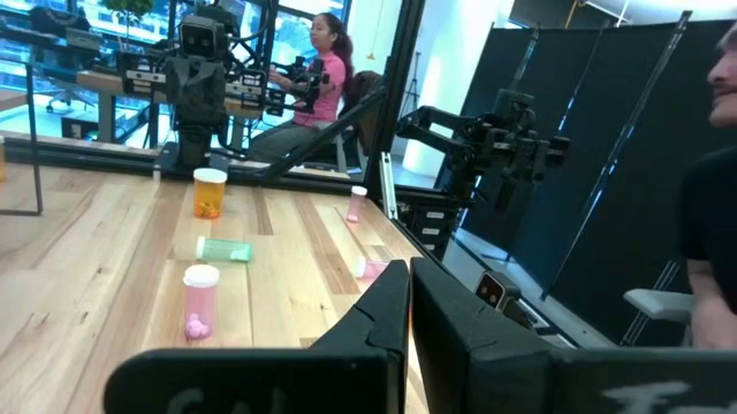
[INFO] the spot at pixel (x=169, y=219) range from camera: 52.7 centimetres
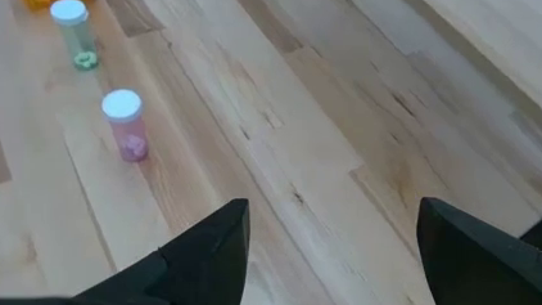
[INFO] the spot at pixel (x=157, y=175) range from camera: 34.7 centimetres
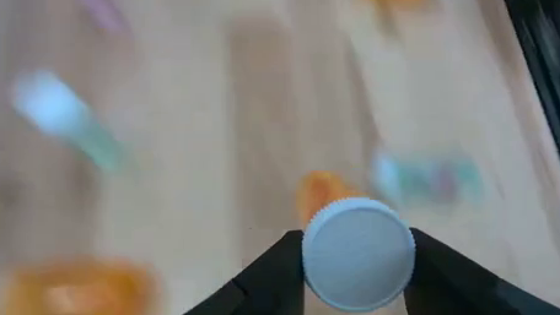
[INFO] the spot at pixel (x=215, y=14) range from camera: 35.2 centimetres
